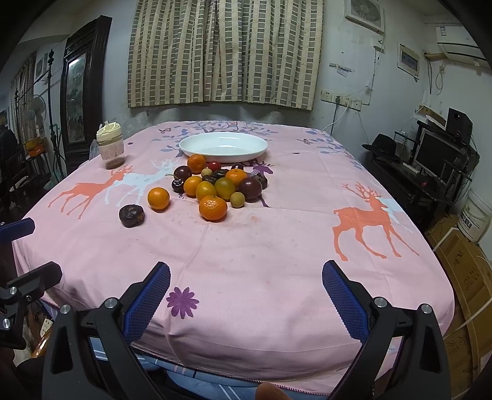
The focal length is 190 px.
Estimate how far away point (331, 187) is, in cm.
39.5
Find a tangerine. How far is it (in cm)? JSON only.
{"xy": [197, 161], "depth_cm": 40.6}
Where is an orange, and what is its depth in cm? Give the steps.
Location: (212, 207)
Opposite edges: (198, 208), (227, 208)
Size in the image = 227 - 198 = 29 px
Actual size ≈ 4.3 cm
Distance from the camera = focal length × actual size / size in the image = 190 × 4.3 / 29 = 28.2 cm
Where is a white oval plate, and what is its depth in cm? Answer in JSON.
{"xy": [217, 146], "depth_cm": 57.2}
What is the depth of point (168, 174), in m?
0.411
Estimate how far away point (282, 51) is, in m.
0.897
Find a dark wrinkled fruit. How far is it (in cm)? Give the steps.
Location: (250, 186)
Opposite edges: (243, 179), (258, 197)
Size in the image = √((258 - 243)² + (197 - 179)²) = 23 px
Actual size ≈ 4.0 cm
Distance from the camera = focal length × actual size / size in the image = 190 × 4.0 / 23 = 33.0 cm
